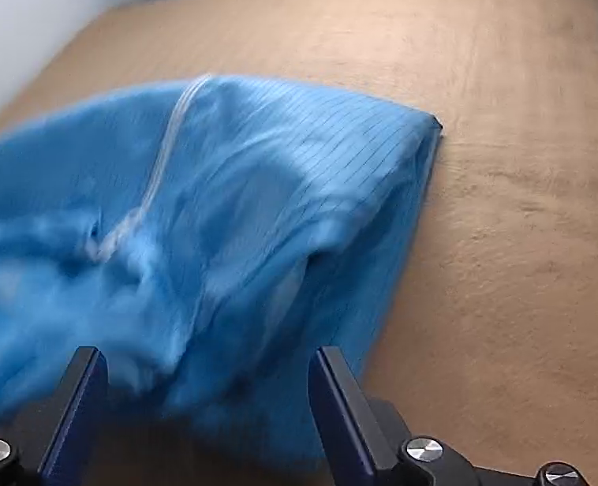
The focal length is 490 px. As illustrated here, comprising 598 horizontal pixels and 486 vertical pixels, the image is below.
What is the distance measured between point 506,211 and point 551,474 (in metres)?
0.213

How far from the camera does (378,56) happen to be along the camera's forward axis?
40.4 centimetres

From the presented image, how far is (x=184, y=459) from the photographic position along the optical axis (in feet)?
0.678

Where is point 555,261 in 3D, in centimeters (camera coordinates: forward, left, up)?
(23.7, -14.0, -1.0)

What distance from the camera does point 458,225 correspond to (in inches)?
10.46

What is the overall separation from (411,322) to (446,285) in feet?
0.091

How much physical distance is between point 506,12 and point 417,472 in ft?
1.569

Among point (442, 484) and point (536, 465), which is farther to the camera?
point (536, 465)

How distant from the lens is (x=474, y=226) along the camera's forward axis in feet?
0.864

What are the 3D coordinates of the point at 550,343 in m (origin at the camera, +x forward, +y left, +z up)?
(0.209, -0.123, -0.047)

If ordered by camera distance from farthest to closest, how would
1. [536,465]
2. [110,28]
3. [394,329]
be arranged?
[110,28] → [394,329] → [536,465]

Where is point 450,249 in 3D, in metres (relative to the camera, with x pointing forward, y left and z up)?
(0.256, -0.083, -0.004)

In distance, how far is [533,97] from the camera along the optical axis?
0.326m

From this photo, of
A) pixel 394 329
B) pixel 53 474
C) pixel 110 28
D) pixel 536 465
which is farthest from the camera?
pixel 110 28

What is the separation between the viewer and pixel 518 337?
0.215m

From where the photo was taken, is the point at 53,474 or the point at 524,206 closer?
the point at 53,474

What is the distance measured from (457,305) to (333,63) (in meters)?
0.262

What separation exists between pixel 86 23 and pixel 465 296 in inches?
24.09

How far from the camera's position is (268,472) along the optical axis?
196 mm

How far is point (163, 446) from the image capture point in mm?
212

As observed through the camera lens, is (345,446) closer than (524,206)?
Yes

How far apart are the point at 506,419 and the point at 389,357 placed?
0.065 metres

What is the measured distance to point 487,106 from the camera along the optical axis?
0.329 m
